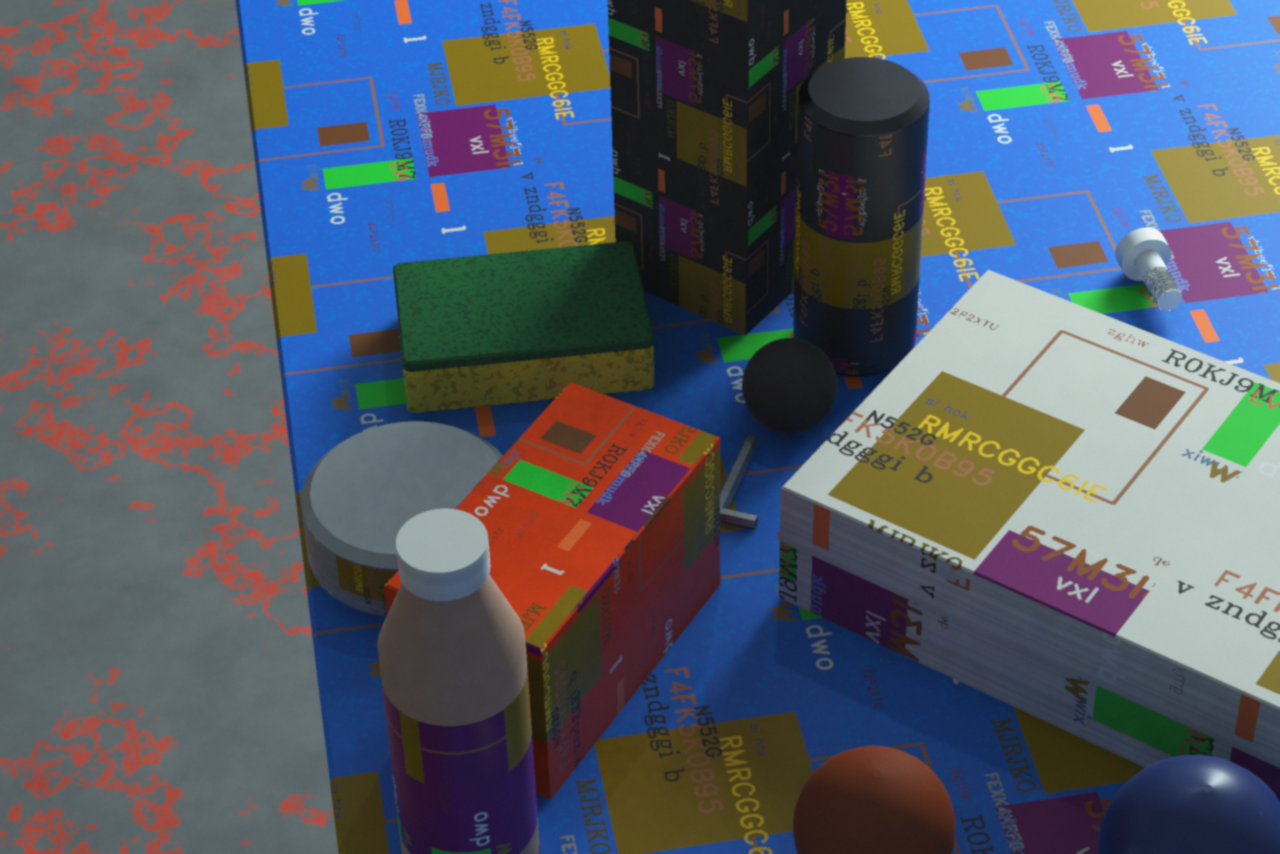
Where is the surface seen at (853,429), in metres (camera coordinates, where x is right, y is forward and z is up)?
(0.083, 1.093, -0.001)

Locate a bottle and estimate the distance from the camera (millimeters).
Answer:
(456, 696), 930 millimeters

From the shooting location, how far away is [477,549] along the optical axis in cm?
91.3

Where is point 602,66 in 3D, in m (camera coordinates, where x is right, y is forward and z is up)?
(-0.018, 1.387, 0.177)

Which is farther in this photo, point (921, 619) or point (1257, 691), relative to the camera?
point (921, 619)

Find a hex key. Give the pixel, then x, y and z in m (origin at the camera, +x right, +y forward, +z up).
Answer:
(733, 486), at (0.038, 1.151, -0.024)

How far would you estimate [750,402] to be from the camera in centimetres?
116.6

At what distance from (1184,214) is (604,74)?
11.49 inches

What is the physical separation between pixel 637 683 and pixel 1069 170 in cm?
38.4

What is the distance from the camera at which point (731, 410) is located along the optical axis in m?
1.194

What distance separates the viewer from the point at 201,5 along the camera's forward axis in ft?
8.817

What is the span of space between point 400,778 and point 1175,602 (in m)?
0.286

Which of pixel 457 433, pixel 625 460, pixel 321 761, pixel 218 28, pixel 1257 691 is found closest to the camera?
pixel 1257 691

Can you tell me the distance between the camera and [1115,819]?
0.958 m

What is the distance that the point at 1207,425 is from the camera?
1090 mm

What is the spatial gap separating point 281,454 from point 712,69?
1.117 meters

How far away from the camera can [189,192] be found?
2.466 m

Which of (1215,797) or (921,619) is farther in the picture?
(921,619)

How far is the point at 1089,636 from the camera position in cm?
101.6
